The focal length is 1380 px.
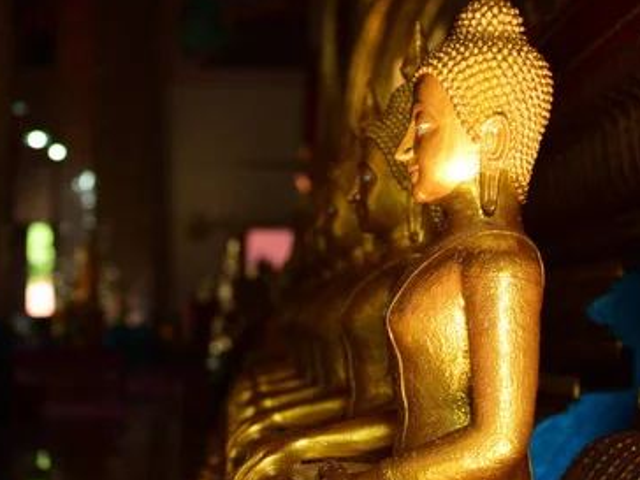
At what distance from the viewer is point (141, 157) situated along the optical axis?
2103cm

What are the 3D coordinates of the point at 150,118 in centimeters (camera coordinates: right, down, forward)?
(-266, -191, 2156)

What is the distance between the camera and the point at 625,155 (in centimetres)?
307

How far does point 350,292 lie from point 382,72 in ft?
9.09

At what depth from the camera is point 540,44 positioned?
3417 mm

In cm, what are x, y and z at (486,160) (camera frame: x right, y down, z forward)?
(26, -12, 217)

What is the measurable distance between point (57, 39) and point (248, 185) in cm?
393

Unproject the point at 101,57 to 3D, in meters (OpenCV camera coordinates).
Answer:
(-3.34, -2.79, 20.92)

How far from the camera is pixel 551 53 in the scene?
3471 millimetres

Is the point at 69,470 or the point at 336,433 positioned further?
the point at 69,470

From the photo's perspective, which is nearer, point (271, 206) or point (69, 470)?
point (69, 470)

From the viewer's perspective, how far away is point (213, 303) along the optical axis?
1736cm

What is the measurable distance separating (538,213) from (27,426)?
7.85m

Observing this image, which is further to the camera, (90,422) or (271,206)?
(271,206)

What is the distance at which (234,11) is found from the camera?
929 inches

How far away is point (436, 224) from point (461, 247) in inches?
20.2

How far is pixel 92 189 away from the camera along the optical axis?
20528mm

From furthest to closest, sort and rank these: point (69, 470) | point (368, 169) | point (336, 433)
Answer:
point (69, 470)
point (368, 169)
point (336, 433)

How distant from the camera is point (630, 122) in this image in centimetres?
304

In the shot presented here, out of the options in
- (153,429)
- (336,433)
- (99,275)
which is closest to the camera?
(336,433)

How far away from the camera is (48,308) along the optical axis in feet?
65.6

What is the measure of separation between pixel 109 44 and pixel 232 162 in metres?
3.28

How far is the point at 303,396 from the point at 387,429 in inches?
39.7
